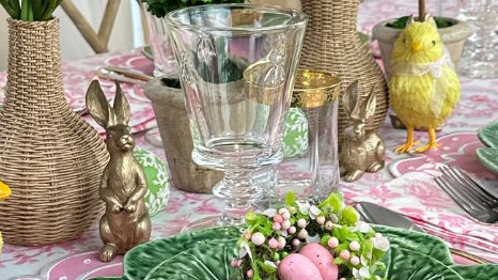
> Need the farther of pixel (x=426, y=134) and pixel (x=88, y=169) from the camera. Format: JSON
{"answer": "pixel (x=426, y=134)"}
> Find the distance between pixel (x=286, y=83) and the camera. Measure in mm. Format: JSON
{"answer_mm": 1036}
> Could you estimate how far the wicker rattan vase located at (x=42, y=145) is from the camera? Measure in mm. Format: JSON
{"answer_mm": 1092}
> Estimate the camera's range to pixel (x=124, y=151). Measure in mm. Format: JSON
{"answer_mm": 1064}
> How much is the distance from the wicker rattan vase located at (x=42, y=145) to pixel (x=88, y=169)? Measure in mm. Format: JSON
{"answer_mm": 38}
